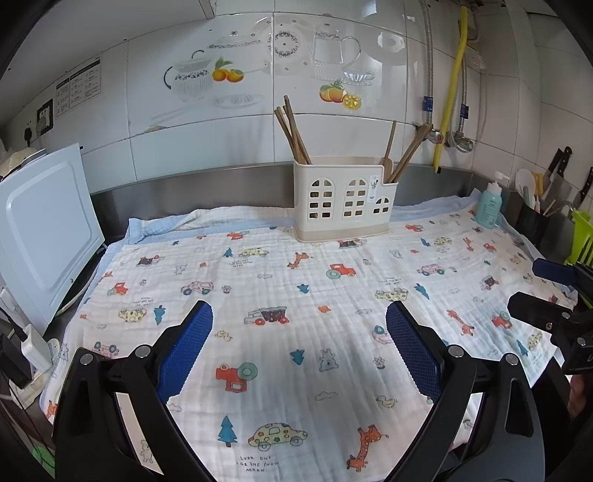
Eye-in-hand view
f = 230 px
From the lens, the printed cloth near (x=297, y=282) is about 0.323 m away.
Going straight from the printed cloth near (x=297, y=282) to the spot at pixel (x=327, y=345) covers 0.110 m.
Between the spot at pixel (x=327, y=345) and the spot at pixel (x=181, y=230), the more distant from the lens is the spot at pixel (x=181, y=230).
